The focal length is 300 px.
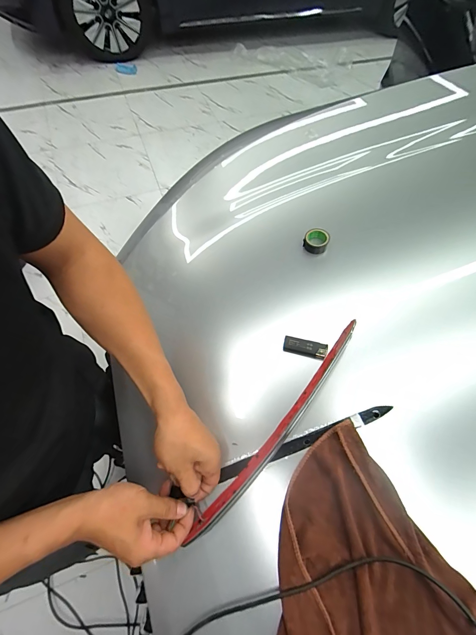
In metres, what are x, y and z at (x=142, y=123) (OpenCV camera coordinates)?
(-0.713, -1.451, 2.274)

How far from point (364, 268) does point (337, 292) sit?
231 millimetres

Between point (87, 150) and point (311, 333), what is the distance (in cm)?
198.4

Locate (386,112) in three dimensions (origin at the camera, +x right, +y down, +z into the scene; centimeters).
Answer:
(109.9, -152.0, 225.9)

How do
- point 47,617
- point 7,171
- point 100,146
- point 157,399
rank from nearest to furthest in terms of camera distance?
point 7,171
point 157,399
point 47,617
point 100,146

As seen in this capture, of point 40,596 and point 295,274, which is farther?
point 295,274

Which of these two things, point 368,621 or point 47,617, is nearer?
point 368,621

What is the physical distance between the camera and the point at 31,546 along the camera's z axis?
0.31 meters

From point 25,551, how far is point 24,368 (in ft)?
0.59

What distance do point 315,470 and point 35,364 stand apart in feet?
1.21

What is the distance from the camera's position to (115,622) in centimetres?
103.8

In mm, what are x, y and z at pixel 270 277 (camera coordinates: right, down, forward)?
(220, -275, 2071)

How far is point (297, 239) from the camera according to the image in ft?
6.33

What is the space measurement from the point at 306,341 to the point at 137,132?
2.36 metres

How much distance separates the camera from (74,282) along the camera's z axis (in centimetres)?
35.9

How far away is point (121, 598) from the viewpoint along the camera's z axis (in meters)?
1.07

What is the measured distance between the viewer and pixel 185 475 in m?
0.38

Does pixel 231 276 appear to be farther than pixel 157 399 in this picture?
Yes

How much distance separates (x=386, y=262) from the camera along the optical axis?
1963 millimetres

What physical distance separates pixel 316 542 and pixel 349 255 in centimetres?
182.0

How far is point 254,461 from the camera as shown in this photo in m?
0.43

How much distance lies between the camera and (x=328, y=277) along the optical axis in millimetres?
1945

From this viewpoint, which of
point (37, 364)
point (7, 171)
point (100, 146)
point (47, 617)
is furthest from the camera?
point (100, 146)
